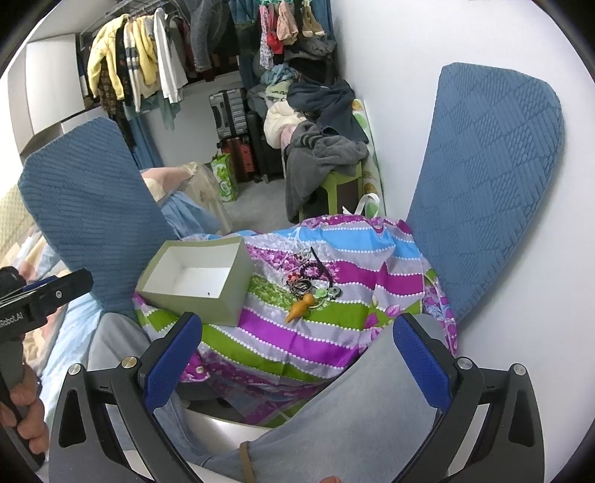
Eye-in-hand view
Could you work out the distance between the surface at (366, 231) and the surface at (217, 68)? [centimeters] 211.0
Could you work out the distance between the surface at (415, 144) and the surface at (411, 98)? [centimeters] 15.4
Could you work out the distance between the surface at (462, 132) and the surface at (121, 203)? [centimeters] 78.4
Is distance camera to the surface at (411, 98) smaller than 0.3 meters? No
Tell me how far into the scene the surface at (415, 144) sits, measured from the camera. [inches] 23.4
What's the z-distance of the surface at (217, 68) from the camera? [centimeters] 154.9
